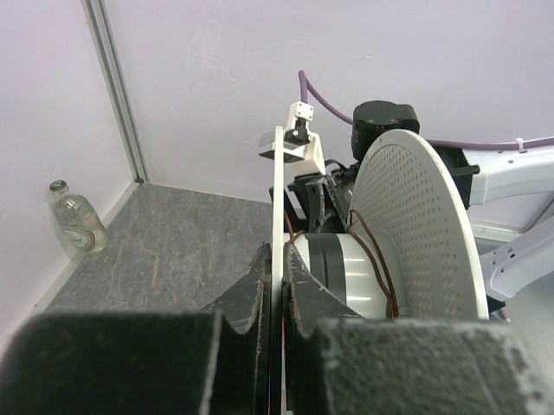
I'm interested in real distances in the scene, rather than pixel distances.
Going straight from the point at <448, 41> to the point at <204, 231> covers 0.616 m.
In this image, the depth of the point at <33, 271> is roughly 0.621 m.
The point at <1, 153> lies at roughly 0.521 m from the camera.
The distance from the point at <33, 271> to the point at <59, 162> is 0.208 m.
